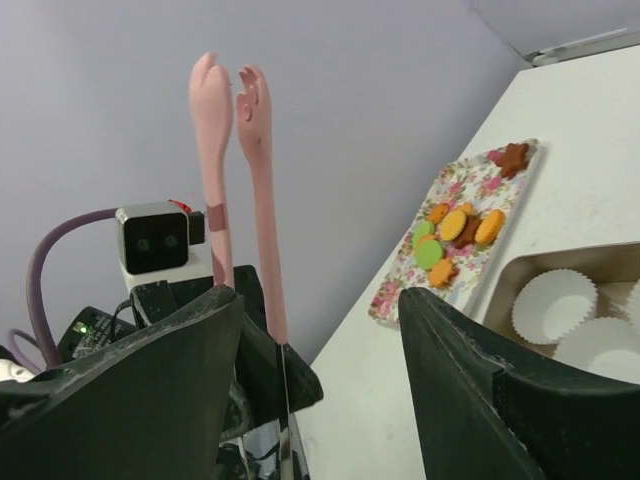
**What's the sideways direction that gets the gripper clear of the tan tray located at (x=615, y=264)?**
Left

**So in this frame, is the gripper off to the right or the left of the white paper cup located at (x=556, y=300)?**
Left

